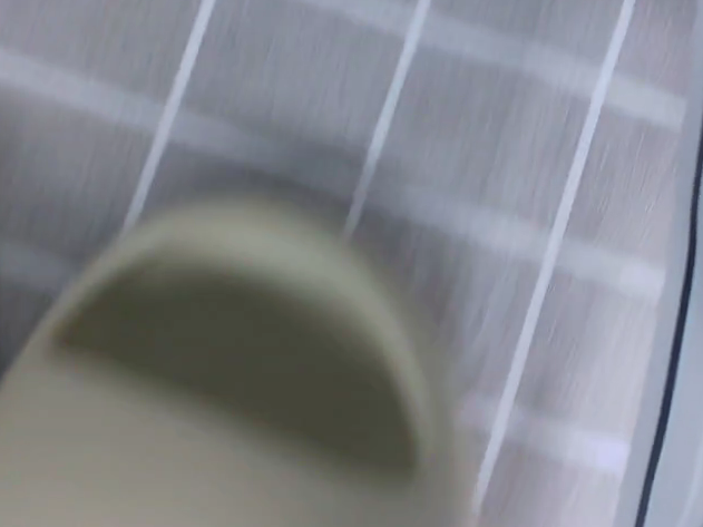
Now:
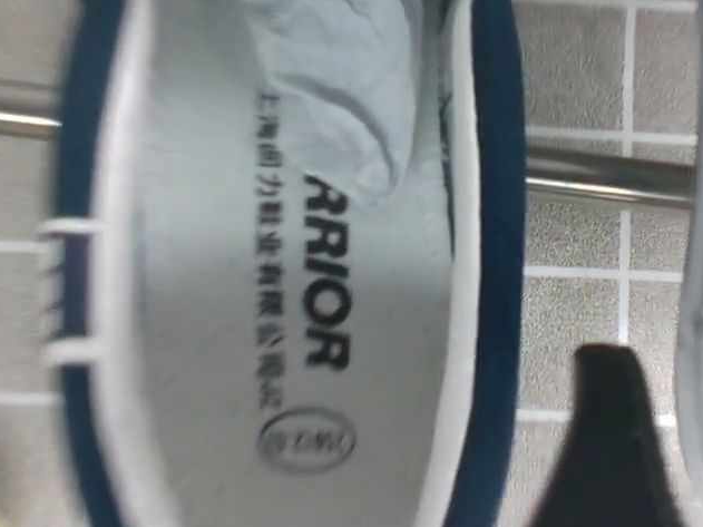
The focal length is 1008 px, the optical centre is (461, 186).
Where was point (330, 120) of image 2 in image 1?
out of view
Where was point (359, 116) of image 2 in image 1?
out of view
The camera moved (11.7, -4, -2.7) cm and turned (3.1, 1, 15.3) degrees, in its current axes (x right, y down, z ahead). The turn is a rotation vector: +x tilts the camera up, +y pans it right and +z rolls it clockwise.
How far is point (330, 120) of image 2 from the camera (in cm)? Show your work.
In image 1: out of view, so can't triangulate
Depth ≈ 18.0 cm
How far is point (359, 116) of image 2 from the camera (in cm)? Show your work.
In image 1: out of view, so can't triangulate
Depth ≈ 18.1 cm
